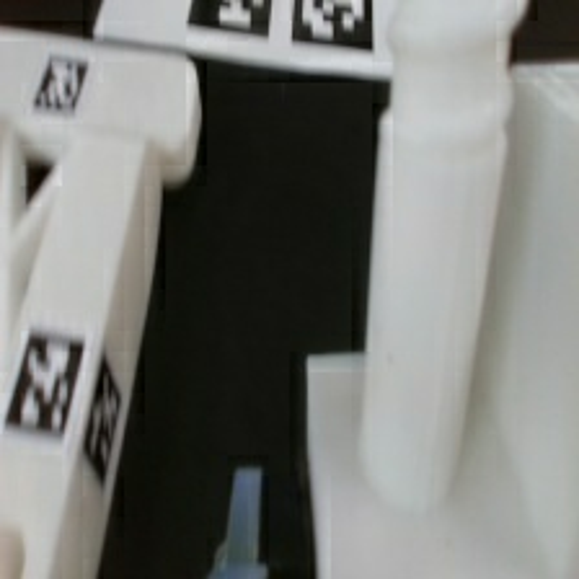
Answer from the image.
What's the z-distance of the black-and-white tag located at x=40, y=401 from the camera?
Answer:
13 cm
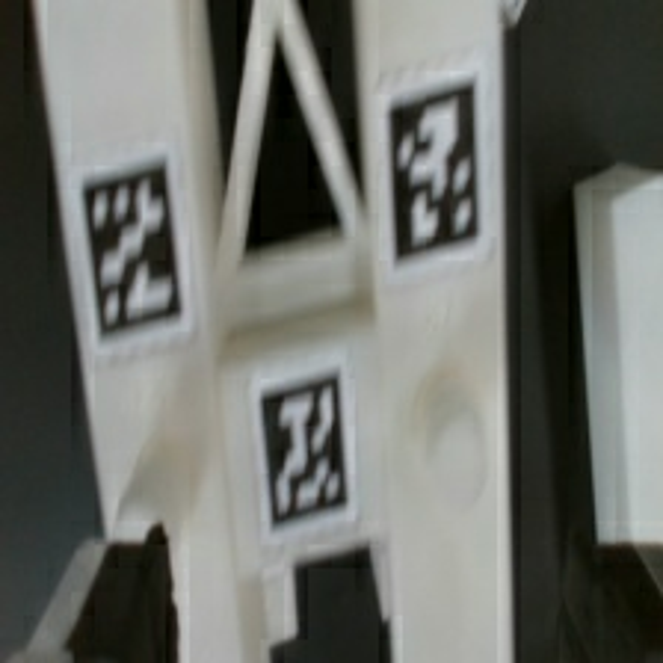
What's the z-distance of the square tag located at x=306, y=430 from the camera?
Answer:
11 cm
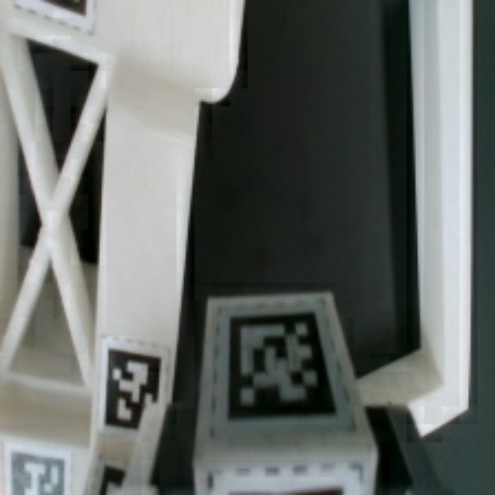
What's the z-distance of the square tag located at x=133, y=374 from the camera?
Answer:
14 cm
